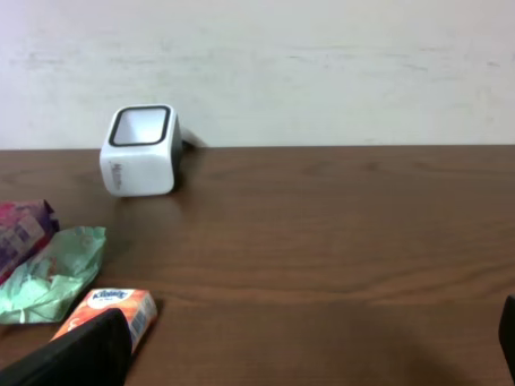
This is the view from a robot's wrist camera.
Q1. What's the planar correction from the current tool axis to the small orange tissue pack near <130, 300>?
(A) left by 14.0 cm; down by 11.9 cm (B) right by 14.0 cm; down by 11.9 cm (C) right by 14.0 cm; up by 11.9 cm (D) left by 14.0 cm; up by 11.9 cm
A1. (A) left by 14.0 cm; down by 11.9 cm

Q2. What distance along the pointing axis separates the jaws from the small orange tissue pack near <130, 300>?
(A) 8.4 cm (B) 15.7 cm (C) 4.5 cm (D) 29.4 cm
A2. (B) 15.7 cm

